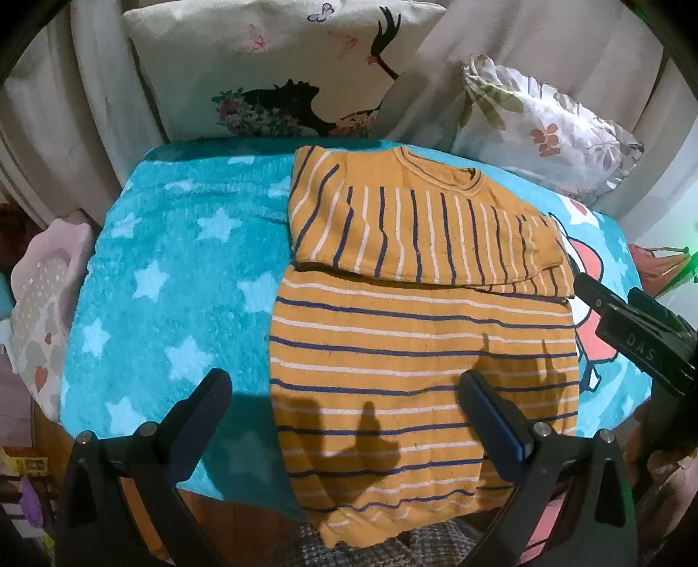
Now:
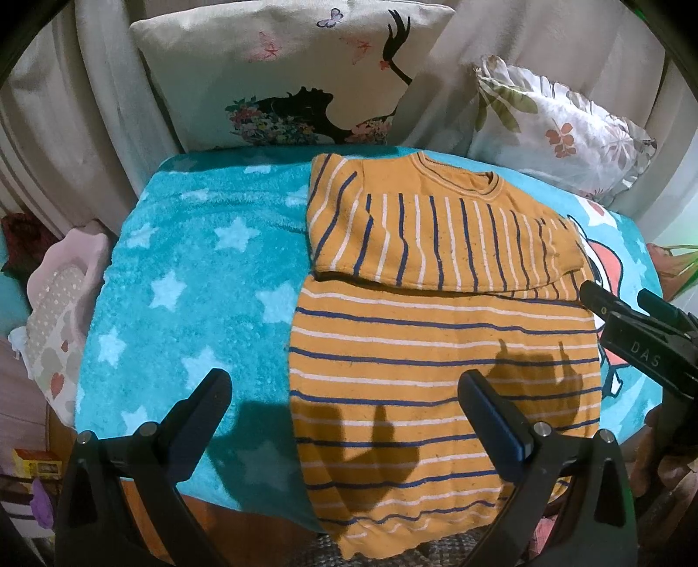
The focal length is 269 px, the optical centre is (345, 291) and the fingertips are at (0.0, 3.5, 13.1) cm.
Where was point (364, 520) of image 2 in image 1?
[345, 508]
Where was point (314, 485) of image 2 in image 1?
[295, 472]
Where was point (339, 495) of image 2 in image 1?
[320, 483]
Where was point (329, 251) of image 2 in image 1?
[310, 243]
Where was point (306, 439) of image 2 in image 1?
[287, 427]
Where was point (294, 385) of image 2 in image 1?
[275, 374]
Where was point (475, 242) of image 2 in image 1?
[454, 236]
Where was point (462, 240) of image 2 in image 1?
[442, 234]
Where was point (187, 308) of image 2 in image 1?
[170, 298]
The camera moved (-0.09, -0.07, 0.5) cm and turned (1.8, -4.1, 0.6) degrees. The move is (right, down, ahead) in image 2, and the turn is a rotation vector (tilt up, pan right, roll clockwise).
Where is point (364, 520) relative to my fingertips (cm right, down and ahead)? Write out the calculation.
Match in image 1: (345, 508)
Lens distortion: too large to triangulate
Estimated depth ≈ 17.1 cm
Right of the camera ≈ 1.6 cm
Down from the camera ≈ 20.0 cm
From the fingertips = (right, down, depth) − fingertips = (1.6, 20.0, 17.1) − (0.0, 3.5, 13.1) = (1.6, 16.5, 4.0) cm
Is that point where the fingertips would close? no
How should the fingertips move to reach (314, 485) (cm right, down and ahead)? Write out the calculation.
Match in image 1: (295, 472)
Lens distortion: too large to triangulate
Estimated depth ≈ 17.3 cm
Right of the camera ≈ -2.5 cm
Down from the camera ≈ 15.5 cm
From the fingertips = (right, down, depth) − fingertips = (-2.5, 15.5, 17.3) − (0.0, 3.5, 13.1) = (-2.5, 12.0, 4.2) cm
Is that point where the fingertips would close? no
